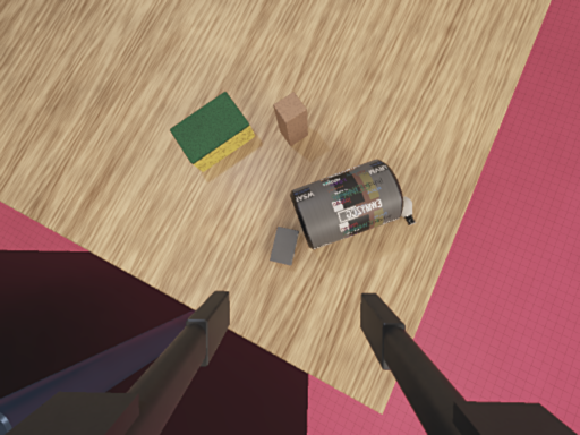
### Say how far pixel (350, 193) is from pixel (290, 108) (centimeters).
12.2

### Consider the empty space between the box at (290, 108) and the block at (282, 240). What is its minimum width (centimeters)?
11.3

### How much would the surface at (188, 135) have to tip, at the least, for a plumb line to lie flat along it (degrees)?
90

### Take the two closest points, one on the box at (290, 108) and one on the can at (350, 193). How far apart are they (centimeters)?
7.0

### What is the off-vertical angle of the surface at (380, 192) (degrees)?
81

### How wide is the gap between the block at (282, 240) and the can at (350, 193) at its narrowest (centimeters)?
0.5

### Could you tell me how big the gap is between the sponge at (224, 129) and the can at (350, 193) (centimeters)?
10.5

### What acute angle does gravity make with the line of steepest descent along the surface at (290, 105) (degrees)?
90

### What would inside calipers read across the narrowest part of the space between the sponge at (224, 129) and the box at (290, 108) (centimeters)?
3.6

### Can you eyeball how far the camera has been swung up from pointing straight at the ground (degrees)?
10

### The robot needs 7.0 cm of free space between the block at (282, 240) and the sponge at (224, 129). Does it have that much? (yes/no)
Yes.

